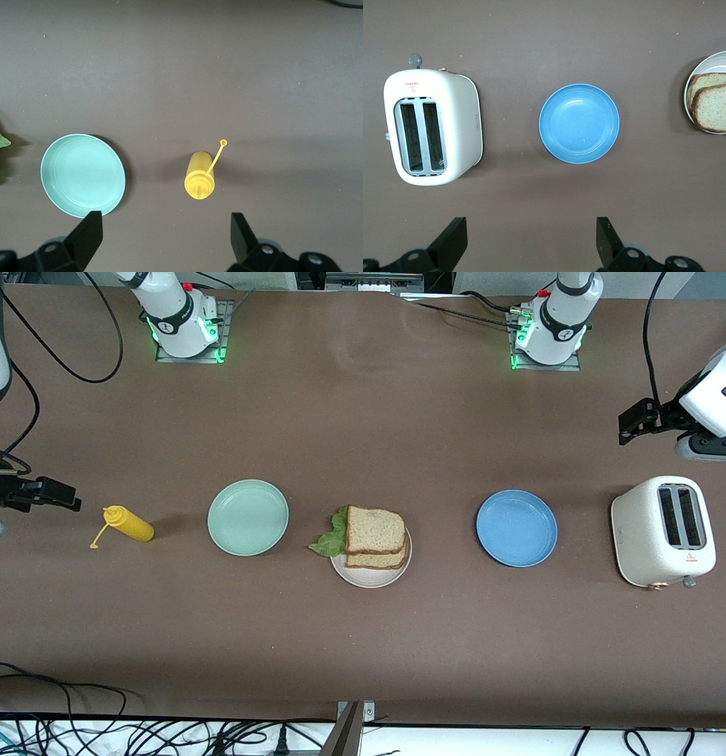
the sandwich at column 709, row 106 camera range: 51.2 cm
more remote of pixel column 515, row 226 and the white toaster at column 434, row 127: pixel column 515, row 226
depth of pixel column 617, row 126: 54.0 cm
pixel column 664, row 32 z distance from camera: 52.6 cm
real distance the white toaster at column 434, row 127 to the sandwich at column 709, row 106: 60.9 cm
